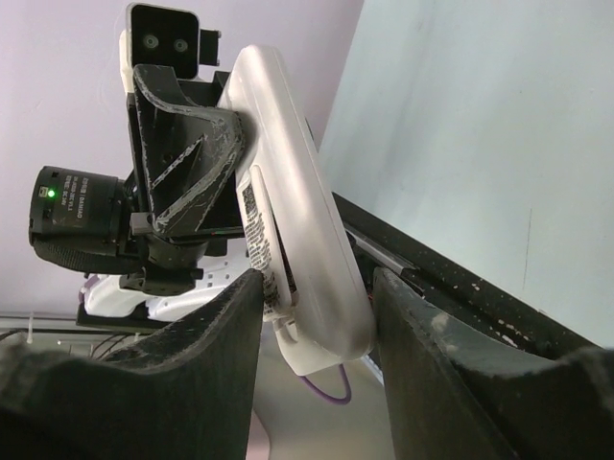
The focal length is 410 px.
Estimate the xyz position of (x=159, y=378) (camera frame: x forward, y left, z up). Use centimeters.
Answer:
(5.5, 1.9, -2.0)

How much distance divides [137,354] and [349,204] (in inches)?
20.82

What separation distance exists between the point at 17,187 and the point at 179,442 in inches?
26.76

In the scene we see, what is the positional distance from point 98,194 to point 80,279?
18.94 inches

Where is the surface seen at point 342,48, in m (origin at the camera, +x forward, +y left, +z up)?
(0.712, -0.061, 0.315)

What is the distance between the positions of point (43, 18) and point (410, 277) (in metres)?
0.574

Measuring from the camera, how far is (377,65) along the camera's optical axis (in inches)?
22.76

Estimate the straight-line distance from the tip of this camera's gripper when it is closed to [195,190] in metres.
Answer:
0.068

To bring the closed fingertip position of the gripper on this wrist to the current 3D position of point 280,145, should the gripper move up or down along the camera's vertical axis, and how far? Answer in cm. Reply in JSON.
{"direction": "up", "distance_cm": 4.8}

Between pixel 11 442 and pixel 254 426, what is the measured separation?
29.77 inches

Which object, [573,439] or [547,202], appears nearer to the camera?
[573,439]

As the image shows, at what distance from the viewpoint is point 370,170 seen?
556 mm

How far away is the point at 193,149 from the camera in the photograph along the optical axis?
185 mm

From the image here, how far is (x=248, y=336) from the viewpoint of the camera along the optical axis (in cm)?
11.9

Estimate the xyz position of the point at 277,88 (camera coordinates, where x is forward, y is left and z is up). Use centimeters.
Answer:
(15.8, 1.1, 5.4)

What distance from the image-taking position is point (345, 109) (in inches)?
25.28

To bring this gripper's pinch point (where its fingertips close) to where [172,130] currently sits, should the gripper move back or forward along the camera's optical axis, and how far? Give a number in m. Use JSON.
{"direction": "forward", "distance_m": 0.073}

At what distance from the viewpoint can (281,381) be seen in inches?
27.34

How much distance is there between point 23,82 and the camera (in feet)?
1.852

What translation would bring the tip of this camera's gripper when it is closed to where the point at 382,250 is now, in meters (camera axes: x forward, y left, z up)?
(0.357, -0.089, -0.008)

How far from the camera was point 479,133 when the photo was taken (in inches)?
15.59

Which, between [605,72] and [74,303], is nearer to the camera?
[605,72]

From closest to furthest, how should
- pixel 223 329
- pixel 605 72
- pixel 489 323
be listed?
pixel 223 329 < pixel 605 72 < pixel 489 323

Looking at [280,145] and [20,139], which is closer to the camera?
[280,145]

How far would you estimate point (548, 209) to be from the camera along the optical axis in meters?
0.322

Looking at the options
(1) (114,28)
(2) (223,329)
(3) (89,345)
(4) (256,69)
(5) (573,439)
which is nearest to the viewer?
(5) (573,439)

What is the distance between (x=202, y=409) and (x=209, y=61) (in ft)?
0.844
